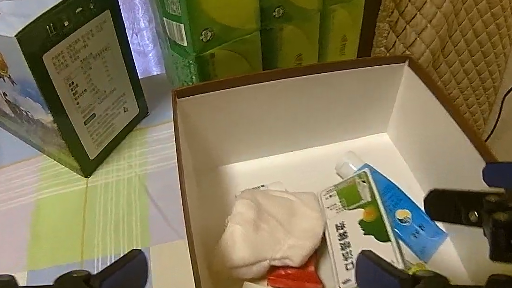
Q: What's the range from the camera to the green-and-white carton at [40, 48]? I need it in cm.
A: 26.1 cm.
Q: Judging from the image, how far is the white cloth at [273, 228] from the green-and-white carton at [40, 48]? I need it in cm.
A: 26.1 cm.
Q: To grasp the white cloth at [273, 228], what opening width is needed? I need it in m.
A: 0.080 m.
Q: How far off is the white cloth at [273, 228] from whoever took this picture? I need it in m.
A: 0.280 m.
